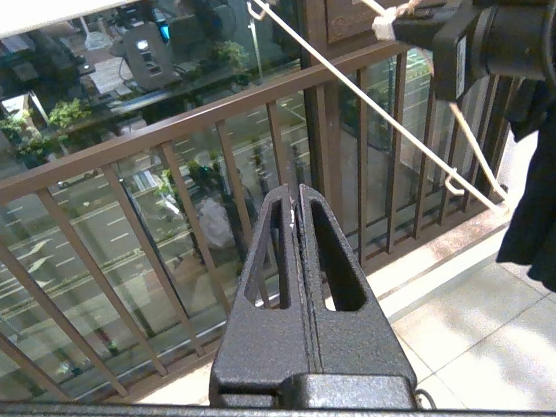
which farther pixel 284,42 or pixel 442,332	Pixel 442,332.
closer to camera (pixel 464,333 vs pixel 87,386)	Pixel 87,386.
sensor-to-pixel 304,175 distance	106.7 centimetres.
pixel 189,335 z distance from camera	115.8 centimetres.
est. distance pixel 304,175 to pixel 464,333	91.7 centimetres.
